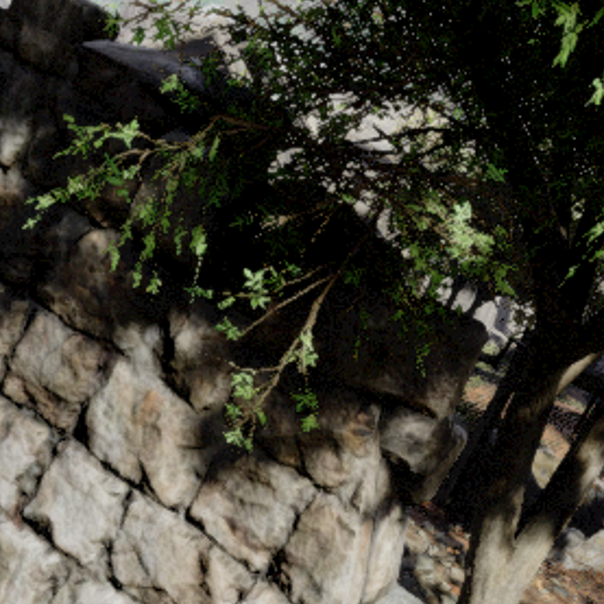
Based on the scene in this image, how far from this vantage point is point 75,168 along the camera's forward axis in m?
3.01

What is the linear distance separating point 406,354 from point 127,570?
1.45 m

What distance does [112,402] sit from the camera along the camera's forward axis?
2.90 m

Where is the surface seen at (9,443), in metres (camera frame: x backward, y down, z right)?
(-3.09, 0.61, -1.18)

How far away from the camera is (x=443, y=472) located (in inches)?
110

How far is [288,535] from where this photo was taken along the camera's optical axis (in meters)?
2.56

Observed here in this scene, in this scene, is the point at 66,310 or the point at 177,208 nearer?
the point at 177,208

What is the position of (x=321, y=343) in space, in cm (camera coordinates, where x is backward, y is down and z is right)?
(-243, 15, 8)

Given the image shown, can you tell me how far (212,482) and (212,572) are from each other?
347mm

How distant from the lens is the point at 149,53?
122 inches

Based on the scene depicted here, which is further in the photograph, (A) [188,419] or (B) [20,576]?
(B) [20,576]

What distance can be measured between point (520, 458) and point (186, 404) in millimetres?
1722

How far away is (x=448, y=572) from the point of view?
5.26 m

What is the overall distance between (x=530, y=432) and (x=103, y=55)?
2.54 meters

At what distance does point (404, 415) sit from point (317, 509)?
0.47m

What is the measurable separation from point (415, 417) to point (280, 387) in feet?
1.68

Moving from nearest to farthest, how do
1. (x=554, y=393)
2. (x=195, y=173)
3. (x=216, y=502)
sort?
(x=195, y=173), (x=216, y=502), (x=554, y=393)

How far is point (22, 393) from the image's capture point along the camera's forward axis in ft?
10.1

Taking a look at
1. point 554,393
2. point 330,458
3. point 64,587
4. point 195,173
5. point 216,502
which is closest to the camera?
point 195,173

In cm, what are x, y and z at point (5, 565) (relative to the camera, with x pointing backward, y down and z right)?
(-306, 112, -121)

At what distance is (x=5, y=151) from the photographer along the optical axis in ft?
10.4

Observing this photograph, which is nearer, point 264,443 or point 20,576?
point 264,443

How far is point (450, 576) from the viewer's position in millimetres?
5202
